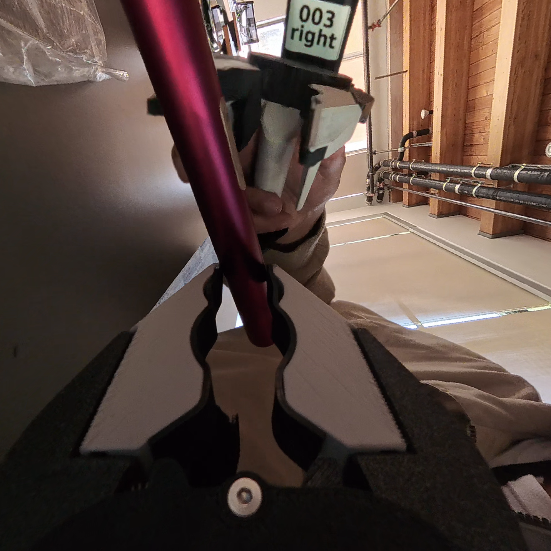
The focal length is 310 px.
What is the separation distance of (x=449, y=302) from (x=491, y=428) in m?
2.759

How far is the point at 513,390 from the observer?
307 millimetres

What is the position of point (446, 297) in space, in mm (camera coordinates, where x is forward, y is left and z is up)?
(2808, -1451, -202)

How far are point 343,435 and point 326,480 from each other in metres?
0.011

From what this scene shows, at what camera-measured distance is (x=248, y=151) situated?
0.239 m

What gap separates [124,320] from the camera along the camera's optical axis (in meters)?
0.187

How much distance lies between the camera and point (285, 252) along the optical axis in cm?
31.8

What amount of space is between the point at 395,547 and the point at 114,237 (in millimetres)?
204

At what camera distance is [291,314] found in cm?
10.1

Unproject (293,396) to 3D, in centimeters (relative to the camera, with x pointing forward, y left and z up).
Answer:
(7.2, -0.4, -2.9)

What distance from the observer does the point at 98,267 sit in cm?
17.0

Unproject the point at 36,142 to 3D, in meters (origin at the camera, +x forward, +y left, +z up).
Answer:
(0.139, 0.112, 0.062)

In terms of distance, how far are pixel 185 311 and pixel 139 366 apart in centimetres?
2.5

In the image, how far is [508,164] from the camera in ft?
11.241

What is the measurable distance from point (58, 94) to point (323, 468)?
0.693ft

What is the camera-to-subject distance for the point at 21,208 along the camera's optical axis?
124mm

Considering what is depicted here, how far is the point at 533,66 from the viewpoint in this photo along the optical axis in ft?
10.313

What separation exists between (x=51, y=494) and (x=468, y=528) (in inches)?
2.82
